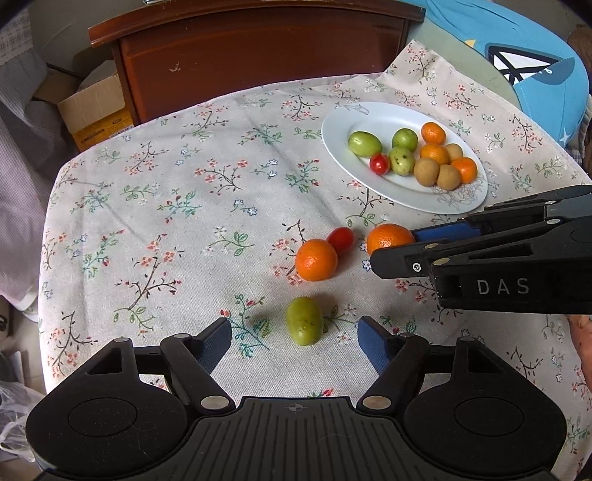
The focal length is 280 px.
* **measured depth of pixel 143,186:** 247mm.
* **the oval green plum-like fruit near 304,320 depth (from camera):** 163mm.
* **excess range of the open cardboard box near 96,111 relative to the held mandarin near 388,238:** 167mm.
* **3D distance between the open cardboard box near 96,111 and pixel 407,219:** 507mm.
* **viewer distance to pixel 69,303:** 170mm.
